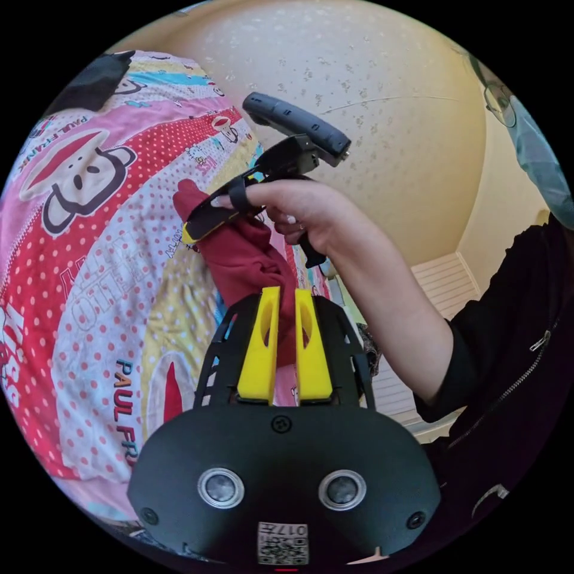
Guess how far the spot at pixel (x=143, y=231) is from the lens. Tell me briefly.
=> Close to 7.6 in.
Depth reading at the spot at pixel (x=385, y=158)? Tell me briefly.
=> Roughly 44.1 in from the viewpoint.
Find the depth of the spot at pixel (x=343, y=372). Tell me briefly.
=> Somewhere near 2.7 in.
